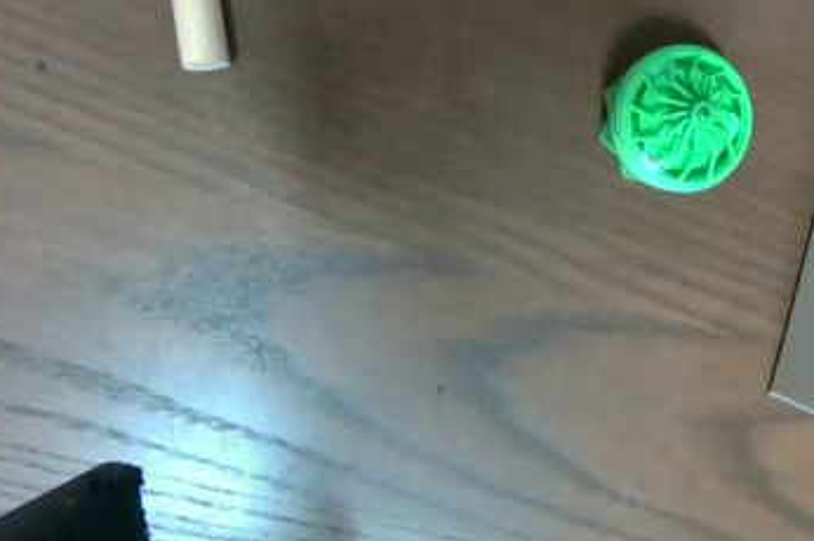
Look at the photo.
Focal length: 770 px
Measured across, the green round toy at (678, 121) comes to 5 cm.
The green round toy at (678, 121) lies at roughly 26 cm from the camera.
